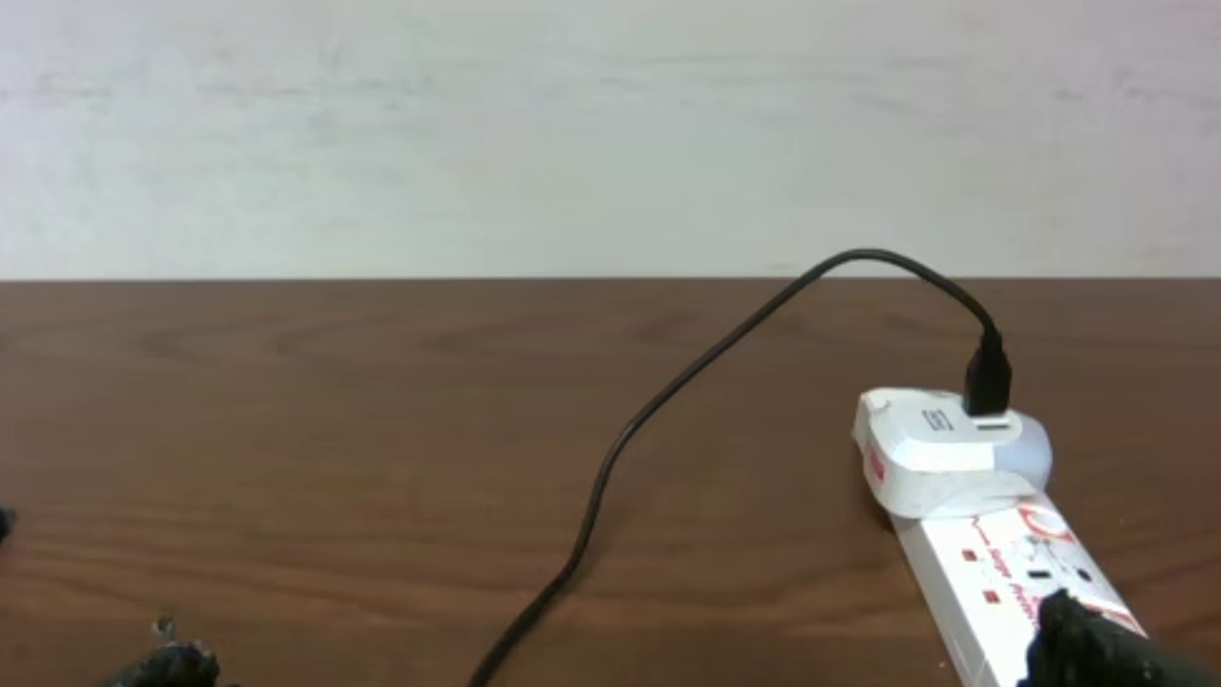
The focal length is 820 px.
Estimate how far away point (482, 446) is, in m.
0.432
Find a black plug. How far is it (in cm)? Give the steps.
Location: (988, 381)
Edge pixels: (988, 330), (988, 413)
Span in pixels = 413 - 330 = 83 px
True span ≈ 3.5 cm
Depth = focal length × true span / span in pixels = 820 × 3.5 / 83 = 34.6 cm
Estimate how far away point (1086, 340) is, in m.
0.517
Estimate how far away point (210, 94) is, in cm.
56.0
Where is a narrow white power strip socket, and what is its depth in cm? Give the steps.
Location: (993, 557)
Edge pixels: (925, 598), (1071, 531)
Span in pixels = √((1071 - 925)² + (598 - 531)²) = 161 px
True span ≈ 6.6 cm
Depth = focal length × true span / span in pixels = 820 × 6.6 / 161 = 33.6 cm
